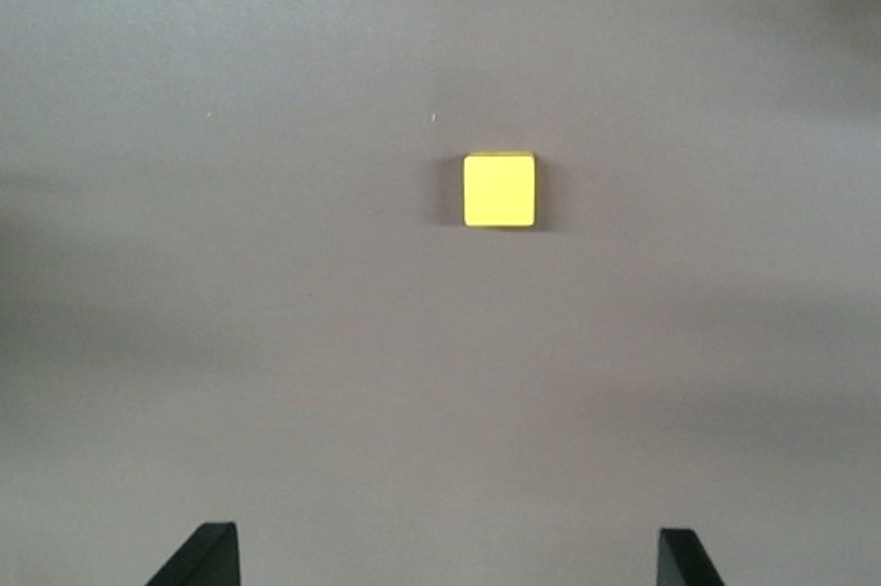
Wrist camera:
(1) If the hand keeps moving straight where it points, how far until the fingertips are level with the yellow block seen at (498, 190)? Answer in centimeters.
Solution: 33.5 centimeters
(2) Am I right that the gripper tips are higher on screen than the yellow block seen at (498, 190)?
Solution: no
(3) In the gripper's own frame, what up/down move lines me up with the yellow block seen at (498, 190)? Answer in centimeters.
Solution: 8.7 centimeters up
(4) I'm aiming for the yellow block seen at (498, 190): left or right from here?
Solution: right
